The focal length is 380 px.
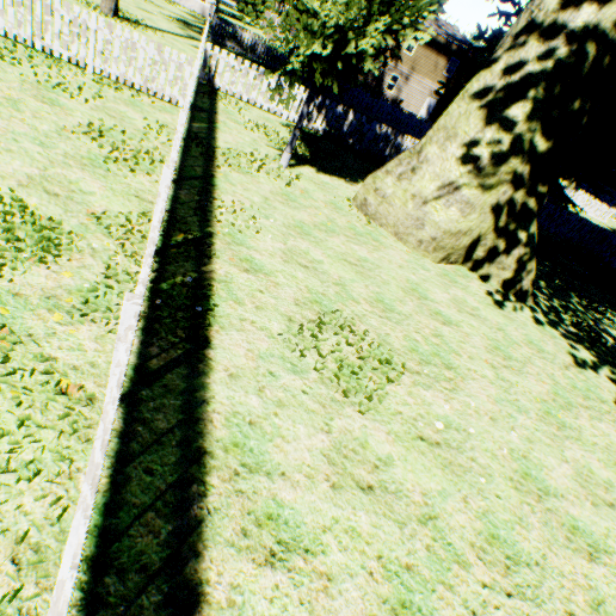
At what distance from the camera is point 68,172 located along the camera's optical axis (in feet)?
19.4

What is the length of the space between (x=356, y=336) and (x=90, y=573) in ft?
14.1

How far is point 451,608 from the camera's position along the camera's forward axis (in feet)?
11.0

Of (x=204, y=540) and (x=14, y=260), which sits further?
(x=14, y=260)

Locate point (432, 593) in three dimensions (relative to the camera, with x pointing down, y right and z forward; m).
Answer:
(2.52, 1.09, 3.37)

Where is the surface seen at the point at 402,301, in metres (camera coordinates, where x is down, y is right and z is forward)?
(-0.12, 1.81, 7.52)

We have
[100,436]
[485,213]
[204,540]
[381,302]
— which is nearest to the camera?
[100,436]

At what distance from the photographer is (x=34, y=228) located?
4.55 m

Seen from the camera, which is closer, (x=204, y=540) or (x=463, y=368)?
(x=204, y=540)

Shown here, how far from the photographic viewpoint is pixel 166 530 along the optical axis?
2.80 meters

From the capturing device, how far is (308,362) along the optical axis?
497cm

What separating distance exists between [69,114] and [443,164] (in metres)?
8.16

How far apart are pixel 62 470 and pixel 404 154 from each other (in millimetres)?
9875

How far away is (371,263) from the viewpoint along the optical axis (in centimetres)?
827

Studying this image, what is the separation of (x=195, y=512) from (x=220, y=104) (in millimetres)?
13232

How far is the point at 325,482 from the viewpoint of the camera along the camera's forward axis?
373 centimetres

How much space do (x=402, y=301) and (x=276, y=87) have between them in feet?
18.5

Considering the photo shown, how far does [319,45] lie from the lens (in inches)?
319

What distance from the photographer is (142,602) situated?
95.5 inches

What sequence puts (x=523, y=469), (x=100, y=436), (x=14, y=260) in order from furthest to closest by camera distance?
(x=523, y=469) > (x=14, y=260) > (x=100, y=436)

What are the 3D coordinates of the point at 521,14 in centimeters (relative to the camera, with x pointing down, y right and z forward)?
(-617, 446, 851)

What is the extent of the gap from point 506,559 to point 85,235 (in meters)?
6.21

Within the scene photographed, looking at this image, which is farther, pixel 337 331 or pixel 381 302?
pixel 381 302
